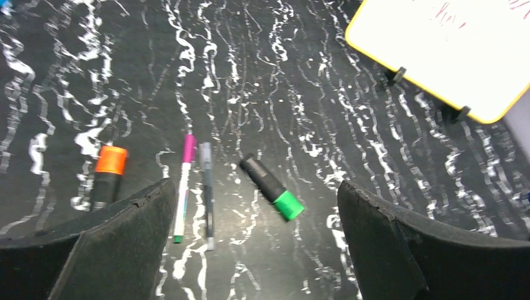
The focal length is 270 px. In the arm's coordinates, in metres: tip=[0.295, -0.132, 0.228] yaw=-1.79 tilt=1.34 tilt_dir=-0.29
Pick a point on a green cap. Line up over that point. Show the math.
Green cap: at (285, 203)
Spot straight below the gripper: (206, 239)
Gap right in the image ≈ 0.100 m
Gap up in the image ≈ 0.049 m
Image right, in the arm's axes = (cos(yaw), sin(yaw)) = (cos(-1.79), sin(-1.79)) = (-0.217, -0.976)
Image up, in the arm's axes = (-sin(yaw), cos(yaw)) = (0.976, -0.217)
Move = gap right × image right + gap up × image up = 0.100 × (-0.217, -0.976) + 0.049 × (0.976, -0.217) = (0.026, -0.108) m
New position = tip + move = (0.295, -0.132) + (0.026, -0.108) = (0.321, -0.240) m
Distance to move = √(0.026² + (-0.108)²) = 0.111 m
Lined up to begin with (within 0.02 m)? 0.111 ≥ 0.02, so no
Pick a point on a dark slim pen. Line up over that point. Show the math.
Dark slim pen: at (205, 147)
Spot straight below the gripper: (206, 239)
Gap right in the image ≈ -0.012 m
Gap up in the image ≈ 0.120 m
Image right, in the arm's axes = (cos(yaw), sin(yaw)) = (cos(-1.79), sin(-1.79)) = (-0.217, -0.976)
Image up, in the arm's axes = (-sin(yaw), cos(yaw)) = (0.976, -0.217)
Move = gap right × image right + gap up × image up = -0.012 × (-0.217, -0.976) + 0.120 × (0.976, -0.217) = (0.120, -0.014) m
New position = tip + move = (0.295, -0.132) + (0.120, -0.014) = (0.415, -0.146) m
Distance to move = √(0.120² + (-0.014)²) = 0.121 m
Lined up to begin with (within 0.02 m)? 0.121 ≥ 0.02, so no
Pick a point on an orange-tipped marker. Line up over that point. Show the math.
Orange-tipped marker: at (113, 154)
Spot straight below the gripper: (206, 239)
Gap right in the image ≈ -0.120 m
Gap up in the image ≈ 0.090 m
Image right, in the arm's axes = (cos(yaw), sin(yaw)) = (cos(-1.79), sin(-1.79)) = (-0.217, -0.976)
Image up, in the arm's axes = (-sin(yaw), cos(yaw)) = (0.976, -0.217)
Move = gap right × image right + gap up × image up = -0.120 × (-0.217, -0.976) + 0.090 × (0.976, -0.217) = (0.114, 0.098) m
New position = tip + move = (0.295, -0.132) + (0.114, 0.098) = (0.409, -0.034) m
Distance to move = √(0.114² + 0.098²) = 0.150 m
Lined up to begin with (within 0.02 m)? 0.150 ≥ 0.02, so no
